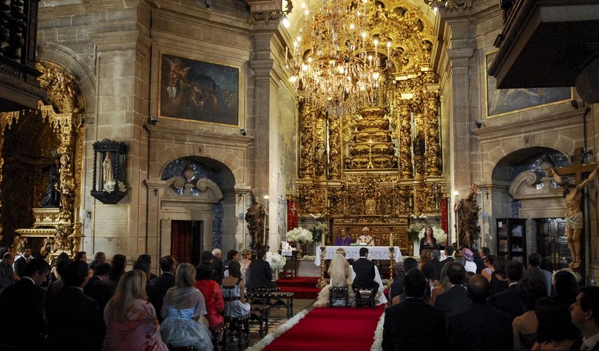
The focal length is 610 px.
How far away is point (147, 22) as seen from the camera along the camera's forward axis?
53.1ft

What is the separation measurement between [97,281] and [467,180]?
39.4 ft

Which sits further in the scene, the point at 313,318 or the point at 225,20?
the point at 225,20

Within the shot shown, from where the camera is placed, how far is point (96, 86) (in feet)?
51.1

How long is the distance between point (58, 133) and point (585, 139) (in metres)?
12.5

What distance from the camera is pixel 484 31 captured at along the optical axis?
53.6 ft

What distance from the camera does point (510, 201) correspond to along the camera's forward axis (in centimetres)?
1613

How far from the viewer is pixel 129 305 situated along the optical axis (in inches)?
197

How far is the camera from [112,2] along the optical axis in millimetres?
15501

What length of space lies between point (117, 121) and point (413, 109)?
12.0 m

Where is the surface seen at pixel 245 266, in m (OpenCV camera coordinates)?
(-1.17, 1.98, 13.44)

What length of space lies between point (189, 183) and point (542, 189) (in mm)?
9454

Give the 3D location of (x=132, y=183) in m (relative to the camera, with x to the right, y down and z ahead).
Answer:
(-4.17, 0.19, 15.37)

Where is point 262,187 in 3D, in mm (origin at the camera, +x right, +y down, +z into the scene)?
(-1074, 357, 18030)

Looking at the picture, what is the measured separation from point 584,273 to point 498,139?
479 centimetres

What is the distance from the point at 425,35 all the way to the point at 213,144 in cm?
1054

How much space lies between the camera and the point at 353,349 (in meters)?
8.89

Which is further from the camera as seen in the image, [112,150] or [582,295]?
[112,150]

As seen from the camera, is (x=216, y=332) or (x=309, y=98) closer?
(x=216, y=332)

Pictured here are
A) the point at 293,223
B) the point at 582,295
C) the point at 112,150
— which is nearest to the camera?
the point at 582,295

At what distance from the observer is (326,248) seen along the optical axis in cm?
1641

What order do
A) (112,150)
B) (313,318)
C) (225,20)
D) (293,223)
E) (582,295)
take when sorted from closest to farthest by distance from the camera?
(582,295) → (313,318) → (112,150) → (225,20) → (293,223)

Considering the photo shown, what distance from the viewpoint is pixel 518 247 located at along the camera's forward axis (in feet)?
47.4
